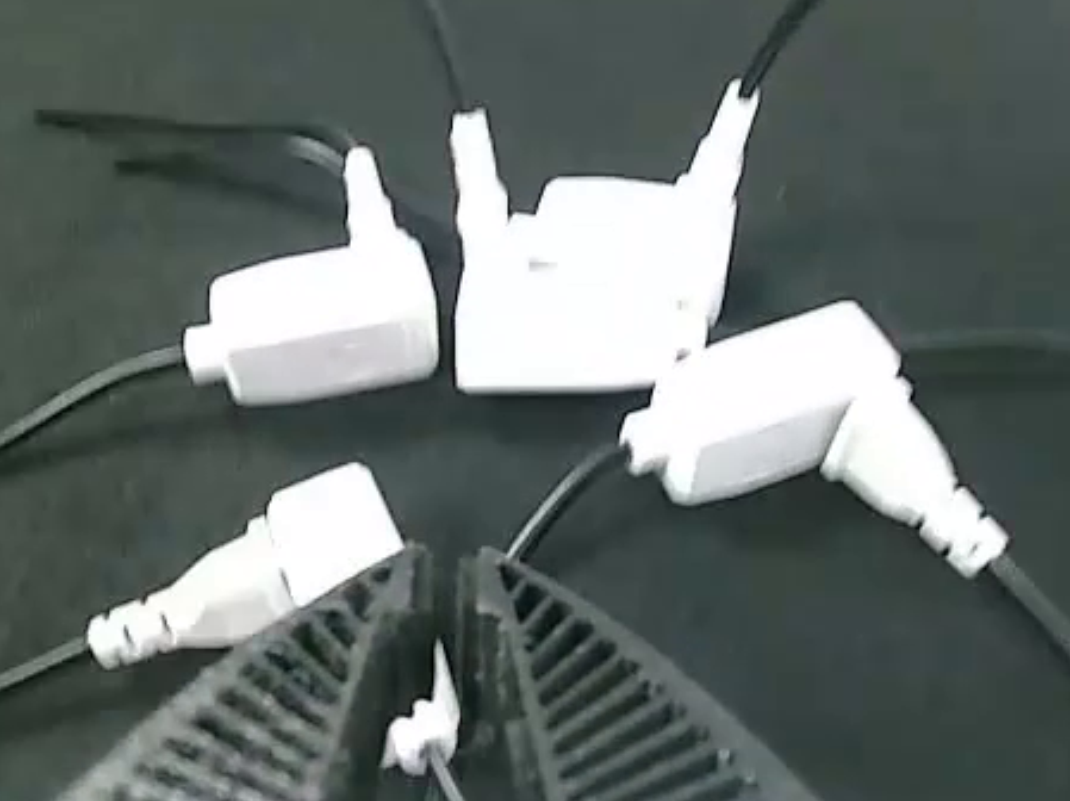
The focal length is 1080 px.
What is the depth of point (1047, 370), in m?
0.24
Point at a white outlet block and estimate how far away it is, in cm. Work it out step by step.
Position in the image: (580, 289)
Edge pixels: (460, 241), (732, 235)
Size in pixels = √((732 - 460)² + (241 - 235)²) = 272 px
Real size ≈ 6.1 cm
Depth = focal length · real size / size in pixels = 1080 · 6.1 / 272 = 24.2 cm
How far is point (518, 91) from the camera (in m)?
0.30
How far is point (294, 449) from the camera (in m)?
0.23
